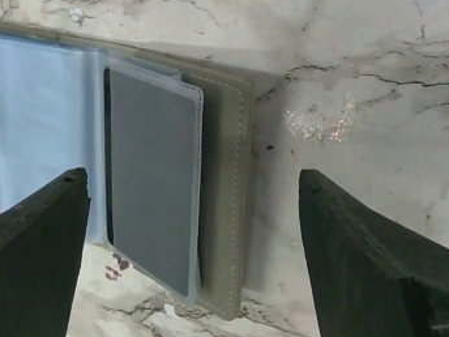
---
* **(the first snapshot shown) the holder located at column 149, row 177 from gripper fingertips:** 2.4 inches.
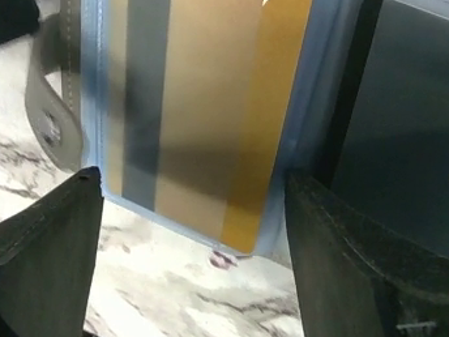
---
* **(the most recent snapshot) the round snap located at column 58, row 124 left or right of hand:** Left.
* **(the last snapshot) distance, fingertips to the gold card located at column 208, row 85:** 1.2 inches.
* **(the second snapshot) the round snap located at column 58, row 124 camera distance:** 6.0 inches.
